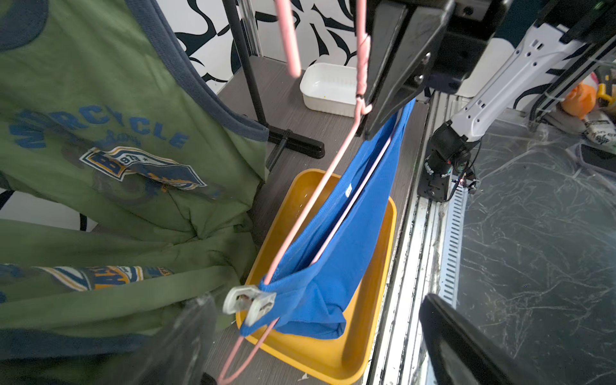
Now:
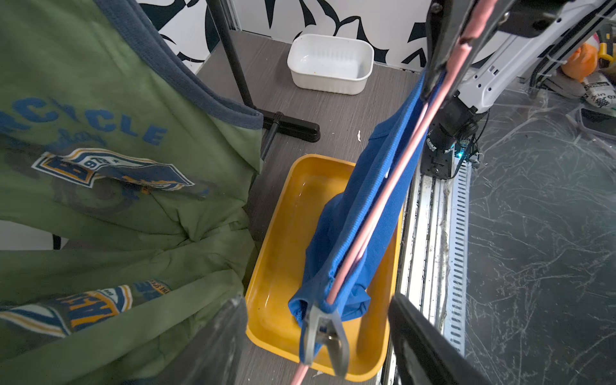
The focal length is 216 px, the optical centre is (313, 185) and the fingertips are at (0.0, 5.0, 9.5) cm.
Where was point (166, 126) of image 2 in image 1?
[189, 133]
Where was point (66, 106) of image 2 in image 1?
[117, 113]
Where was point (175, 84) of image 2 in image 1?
[199, 100]
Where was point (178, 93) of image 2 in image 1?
[201, 108]
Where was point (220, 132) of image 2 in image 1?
[232, 142]
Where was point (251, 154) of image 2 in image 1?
[256, 163]
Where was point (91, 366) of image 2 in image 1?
[102, 316]
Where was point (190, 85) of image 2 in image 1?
[210, 102]
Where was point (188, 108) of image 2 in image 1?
[208, 120]
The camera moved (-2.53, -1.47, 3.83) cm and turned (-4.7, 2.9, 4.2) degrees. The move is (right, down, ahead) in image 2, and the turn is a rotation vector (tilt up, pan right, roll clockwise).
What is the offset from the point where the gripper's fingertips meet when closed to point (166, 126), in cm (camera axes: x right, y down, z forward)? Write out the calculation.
Same point in image 1: (189, 133)
Lens distortion: small
Corrected for the turn = (189, 133) rotated by (4.7, -2.9, -4.2) degrees = (167, 122)
Parallax in y = 122 - 126 = -4 px, too small to triangulate
Depth ≈ 22.9 cm
Right of the camera ≈ -15.7 cm
Down from the camera ≈ -5.9 cm
Offset = (right, down, depth) - fingertips = (-15.7, -5.9, 22.9) - (0.0, 5.0, 9.5) = (-15.7, -10.9, 13.4) cm
Would the fingertips close on that exact spot? no
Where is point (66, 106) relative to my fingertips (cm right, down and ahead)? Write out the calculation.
Same point in image 1: (117, 113)
Lens distortion: small
Corrected for the turn = (117, 113) rotated by (4.7, -2.9, -4.2) degrees = (84, 105)
Parallax in x = 84 - 66 = 18 px
Pixels from centre = 84 - 313 = -229 px
Depth = (focal length * move right - pixels from centre * move ahead) / parallax = (216 * (-2.53) - (-229) * 3.83) / 18 = (-546.48 - (-877.07)) / 18 = 330.59 / 18 = 18.4 cm
Right of the camera ≈ -21.2 cm
Down from the camera ≈ -6.3 cm
Offset = (right, down, depth) - fingertips = (-21.2, -6.3, 18.4) - (0.0, 5.0, 9.5) = (-21.2, -11.3, 8.9) cm
Would the fingertips close on that exact spot? no
